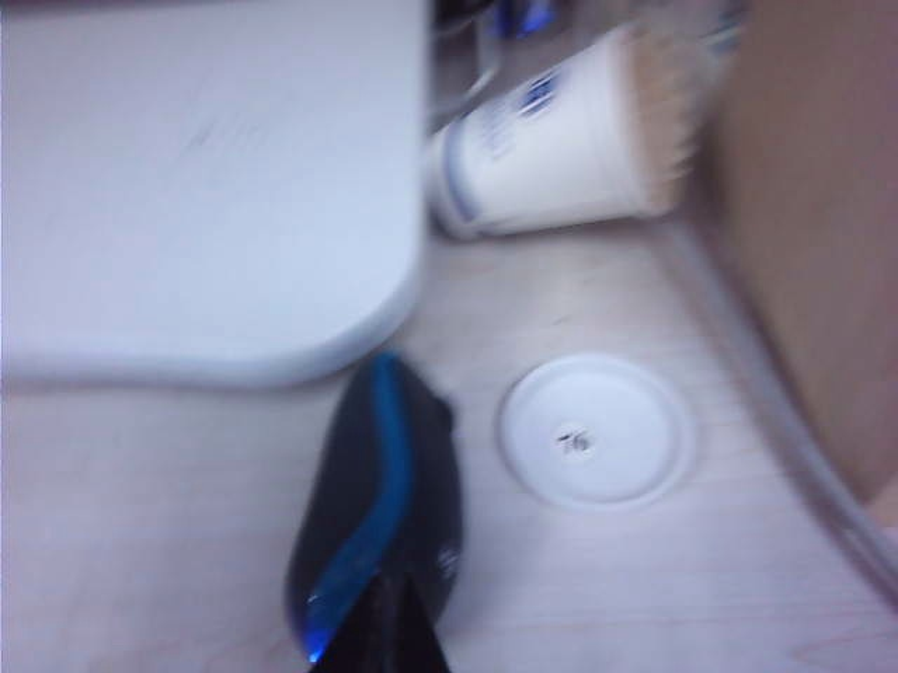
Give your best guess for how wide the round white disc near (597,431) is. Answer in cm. 7.4 cm, roughly.
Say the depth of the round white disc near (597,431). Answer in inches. It's 9.5 in away.
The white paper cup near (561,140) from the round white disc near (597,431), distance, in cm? The distance is about 11.3 cm.
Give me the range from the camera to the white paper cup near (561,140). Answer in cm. Looks like 24.9 cm.
